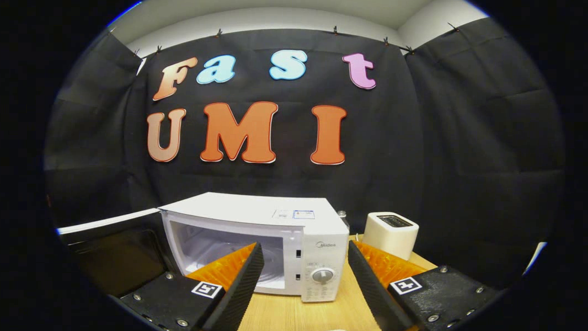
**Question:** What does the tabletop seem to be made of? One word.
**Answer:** Wood

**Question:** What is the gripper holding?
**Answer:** Nothing

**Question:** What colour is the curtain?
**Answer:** Black

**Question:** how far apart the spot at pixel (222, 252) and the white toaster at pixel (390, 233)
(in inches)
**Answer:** approx 21 inches

